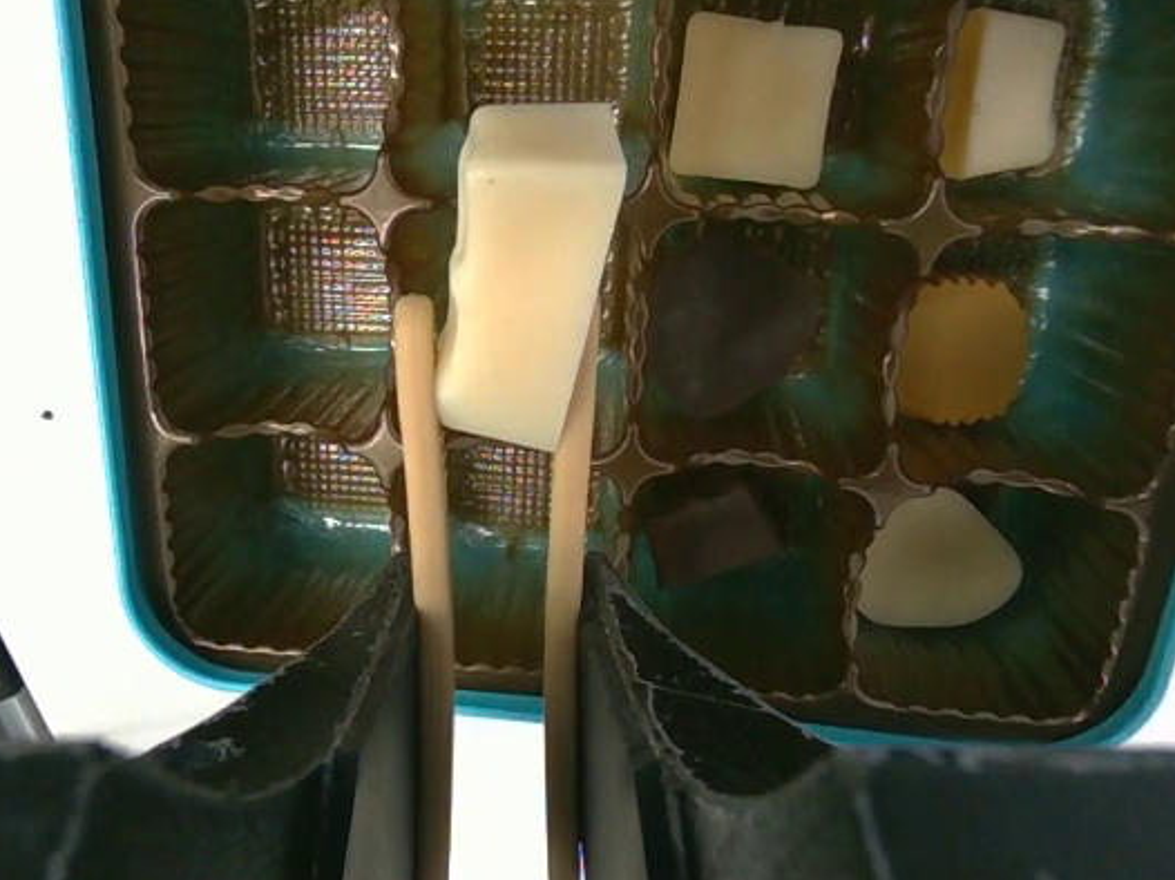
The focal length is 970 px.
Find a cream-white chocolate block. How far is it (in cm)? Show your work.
Pixel: (756, 65)
Edges: (677, 91), (827, 112)
Apparent size = √((827 - 677)² + (112 - 91)²) = 151 px
Actual size ≈ 2.7 cm
Distance = focal length · actual size / apparent size = 970 · 2.7 / 151 = 17.3 cm
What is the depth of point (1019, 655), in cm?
17.5
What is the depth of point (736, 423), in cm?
17.1
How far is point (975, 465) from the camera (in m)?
0.167
